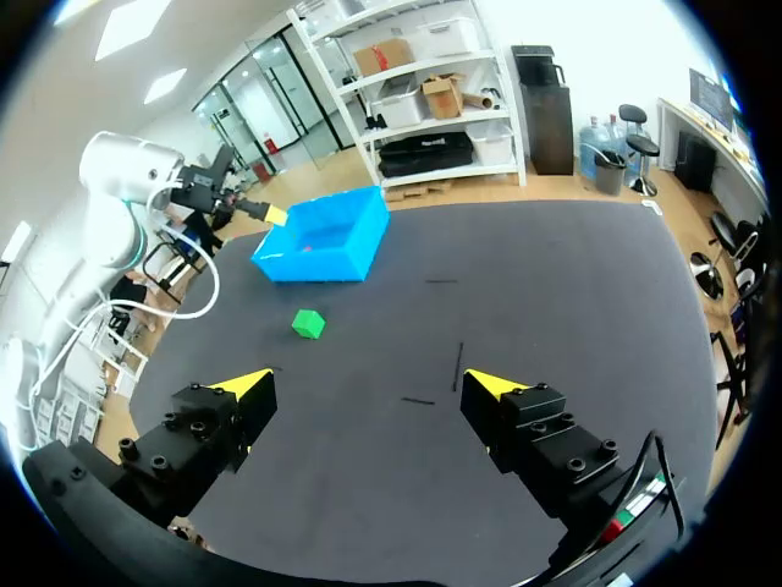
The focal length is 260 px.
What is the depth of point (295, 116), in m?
3.240
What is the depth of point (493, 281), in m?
0.311
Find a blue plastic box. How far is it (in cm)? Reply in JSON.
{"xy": [330, 237], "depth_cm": 52.2}
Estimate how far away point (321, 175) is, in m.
2.919
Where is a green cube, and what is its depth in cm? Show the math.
Pixel: (308, 323)
Endpoints: (294, 318), (323, 330)
Span in the image = sqrt((323 - 294)^2 + (330 - 318)^2) = 31 px
True span: about 4.5 cm
Depth = focal length * true span / span in the image = 260 * 4.5 / 31 = 37.7 cm
